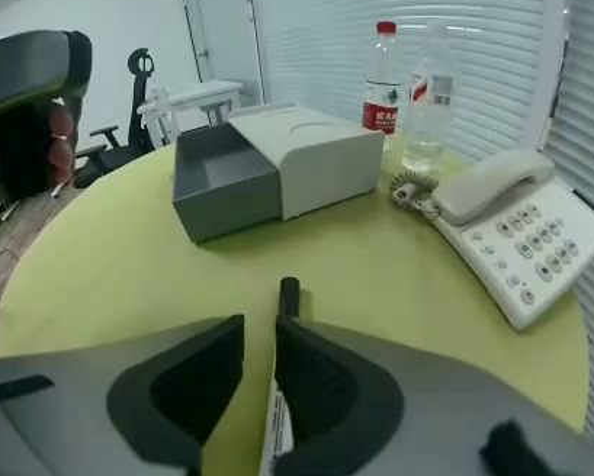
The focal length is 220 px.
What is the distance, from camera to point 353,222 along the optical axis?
0.849 feet

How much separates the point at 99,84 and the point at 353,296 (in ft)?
10.195

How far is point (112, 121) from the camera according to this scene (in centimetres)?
178.0

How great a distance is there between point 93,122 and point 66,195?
0.940 meters

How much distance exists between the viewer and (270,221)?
0.862 ft

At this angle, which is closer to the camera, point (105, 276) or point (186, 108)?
point (105, 276)

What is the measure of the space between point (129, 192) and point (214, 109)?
114.9 centimetres

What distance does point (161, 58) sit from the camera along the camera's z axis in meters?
1.702

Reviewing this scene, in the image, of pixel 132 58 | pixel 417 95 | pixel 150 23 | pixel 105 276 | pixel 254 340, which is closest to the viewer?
pixel 254 340

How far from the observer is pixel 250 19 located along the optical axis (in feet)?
2.378

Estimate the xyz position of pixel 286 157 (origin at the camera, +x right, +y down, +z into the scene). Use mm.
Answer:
(-9, -81, 211)

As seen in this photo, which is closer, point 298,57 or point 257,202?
point 257,202

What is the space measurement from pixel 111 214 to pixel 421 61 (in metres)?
0.543

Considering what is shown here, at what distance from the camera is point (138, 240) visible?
234mm

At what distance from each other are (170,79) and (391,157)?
2.803m

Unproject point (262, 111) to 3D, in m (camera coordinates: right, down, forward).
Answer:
(-0.061, -0.244, 0.374)

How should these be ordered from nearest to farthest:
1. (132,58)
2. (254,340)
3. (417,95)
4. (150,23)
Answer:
(254,340), (417,95), (132,58), (150,23)

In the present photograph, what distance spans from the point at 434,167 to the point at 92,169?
176.3 cm

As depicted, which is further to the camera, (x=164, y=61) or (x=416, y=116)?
(x=164, y=61)

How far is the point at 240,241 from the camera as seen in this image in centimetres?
23.8

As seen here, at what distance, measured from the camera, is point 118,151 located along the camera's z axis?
1216mm

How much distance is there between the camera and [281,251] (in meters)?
0.227

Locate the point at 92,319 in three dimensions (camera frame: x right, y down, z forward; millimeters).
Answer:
(-192, 89, 153)
